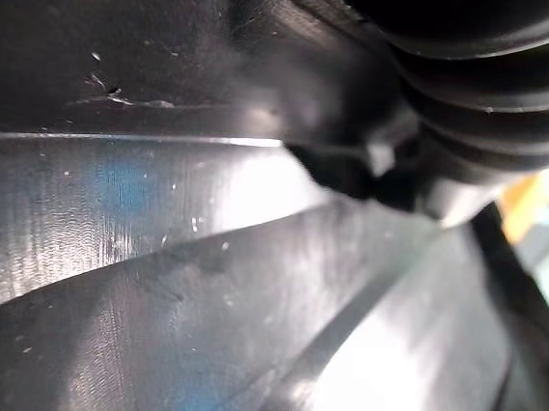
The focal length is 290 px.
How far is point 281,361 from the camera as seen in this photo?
0.335 ft

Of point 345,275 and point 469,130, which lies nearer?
point 469,130

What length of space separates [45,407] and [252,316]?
0.182ft

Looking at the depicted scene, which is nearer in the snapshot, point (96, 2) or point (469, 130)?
point (96, 2)

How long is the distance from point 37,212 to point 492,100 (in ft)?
0.329

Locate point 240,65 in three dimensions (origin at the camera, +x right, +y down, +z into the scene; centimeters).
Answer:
(-0.9, -3.8, 8.1)

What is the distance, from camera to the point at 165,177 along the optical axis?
9.2 cm

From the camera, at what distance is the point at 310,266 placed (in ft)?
0.390

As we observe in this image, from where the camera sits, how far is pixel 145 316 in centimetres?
7.5

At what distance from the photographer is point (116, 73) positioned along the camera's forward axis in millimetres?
65

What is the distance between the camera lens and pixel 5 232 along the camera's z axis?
0.203ft

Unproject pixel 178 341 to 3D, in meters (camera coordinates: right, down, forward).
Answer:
(-0.026, 0.037, 0.078)

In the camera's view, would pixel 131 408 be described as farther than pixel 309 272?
No

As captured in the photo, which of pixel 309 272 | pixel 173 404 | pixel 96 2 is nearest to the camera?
pixel 96 2

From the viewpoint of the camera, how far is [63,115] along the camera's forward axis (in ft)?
0.252

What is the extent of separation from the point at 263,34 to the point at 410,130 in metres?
0.090

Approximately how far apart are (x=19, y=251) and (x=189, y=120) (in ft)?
0.213

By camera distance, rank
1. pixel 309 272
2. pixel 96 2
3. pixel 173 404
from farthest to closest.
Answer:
pixel 309 272 > pixel 173 404 > pixel 96 2

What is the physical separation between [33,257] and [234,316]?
5.5cm

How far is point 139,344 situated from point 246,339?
0.033 m

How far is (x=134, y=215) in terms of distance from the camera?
0.256ft

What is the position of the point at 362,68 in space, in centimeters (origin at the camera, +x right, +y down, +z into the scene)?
(3.1, -4.8, 10.6)

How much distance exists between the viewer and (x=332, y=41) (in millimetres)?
86
